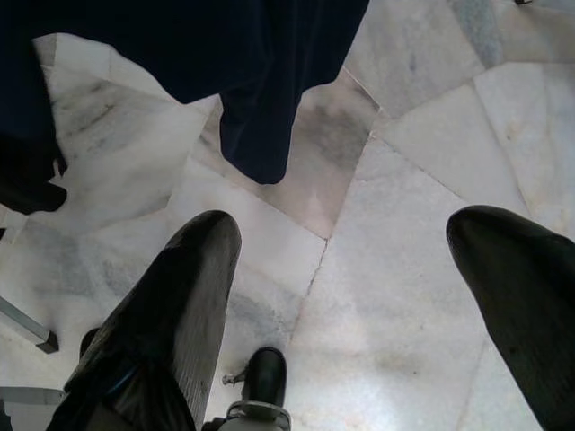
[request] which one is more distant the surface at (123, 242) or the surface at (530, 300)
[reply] The surface at (123, 242).
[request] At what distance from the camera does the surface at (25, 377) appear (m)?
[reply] 0.625 meters.
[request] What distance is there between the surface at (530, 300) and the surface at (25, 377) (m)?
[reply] 0.800 meters.
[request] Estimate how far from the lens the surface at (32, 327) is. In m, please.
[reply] 0.593 meters.
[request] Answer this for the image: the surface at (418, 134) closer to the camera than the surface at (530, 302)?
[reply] No.
